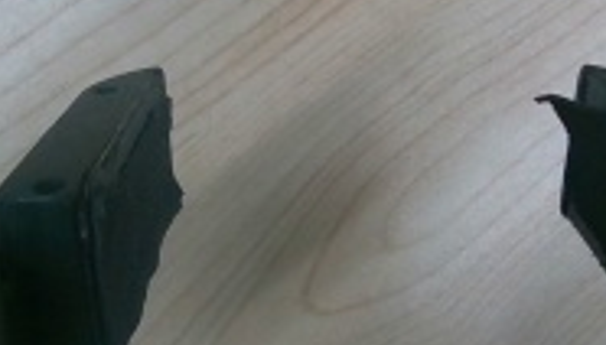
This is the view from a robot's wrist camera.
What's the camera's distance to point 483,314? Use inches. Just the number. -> 6.2
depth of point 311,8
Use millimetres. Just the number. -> 154
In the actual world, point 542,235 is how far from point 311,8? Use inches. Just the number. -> 2.9
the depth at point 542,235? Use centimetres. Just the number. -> 15.9
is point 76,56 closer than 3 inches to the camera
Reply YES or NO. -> NO
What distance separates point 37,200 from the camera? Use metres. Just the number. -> 0.074
